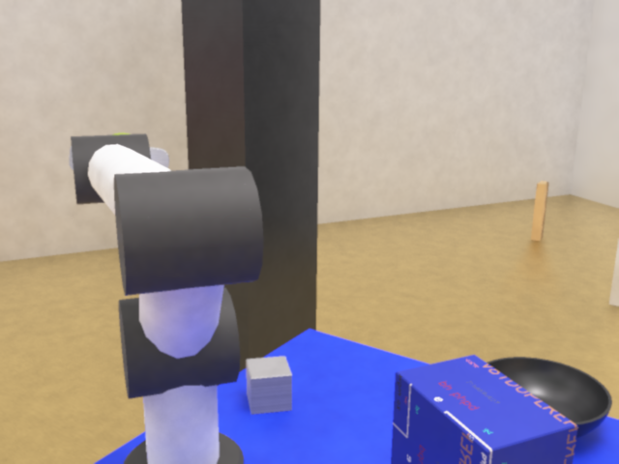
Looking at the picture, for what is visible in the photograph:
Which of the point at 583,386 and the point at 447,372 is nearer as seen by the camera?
the point at 447,372

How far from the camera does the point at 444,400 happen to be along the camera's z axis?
0.405m

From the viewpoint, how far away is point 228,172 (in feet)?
1.415

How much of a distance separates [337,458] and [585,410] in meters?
0.263

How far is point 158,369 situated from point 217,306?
0.221 ft

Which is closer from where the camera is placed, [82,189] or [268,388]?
[268,388]

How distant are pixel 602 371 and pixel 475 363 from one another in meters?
1.896

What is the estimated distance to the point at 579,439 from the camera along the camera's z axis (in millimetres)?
662

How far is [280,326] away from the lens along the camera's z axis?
1.763m

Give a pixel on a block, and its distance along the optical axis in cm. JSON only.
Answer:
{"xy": [269, 385], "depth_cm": 69.1}

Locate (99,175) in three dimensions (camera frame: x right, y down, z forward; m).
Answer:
(-0.202, -0.054, 0.648)

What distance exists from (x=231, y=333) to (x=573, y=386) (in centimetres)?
40.3

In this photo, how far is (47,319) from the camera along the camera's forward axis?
2.465 meters

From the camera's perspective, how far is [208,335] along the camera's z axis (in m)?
0.500

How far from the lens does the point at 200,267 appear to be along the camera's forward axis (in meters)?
0.413

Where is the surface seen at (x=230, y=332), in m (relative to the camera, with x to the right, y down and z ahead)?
(-0.060, 0.076, 0.514)

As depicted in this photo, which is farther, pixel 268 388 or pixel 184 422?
pixel 268 388

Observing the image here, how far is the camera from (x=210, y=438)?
0.548m
